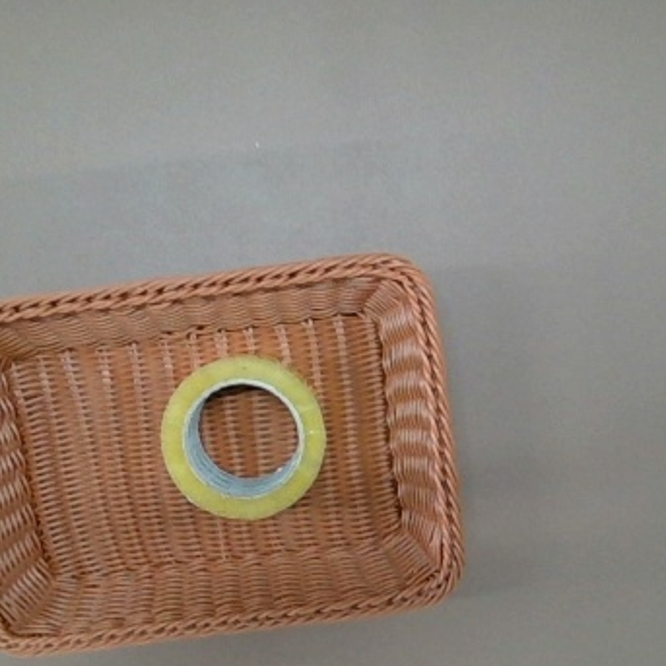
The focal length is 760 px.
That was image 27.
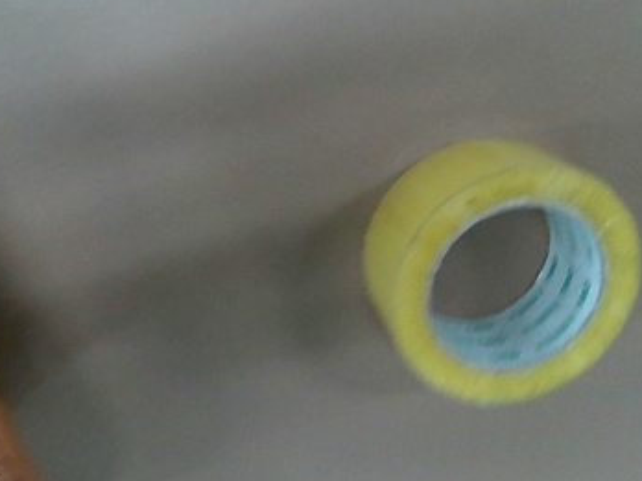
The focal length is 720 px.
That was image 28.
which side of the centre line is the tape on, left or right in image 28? Right
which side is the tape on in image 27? Left
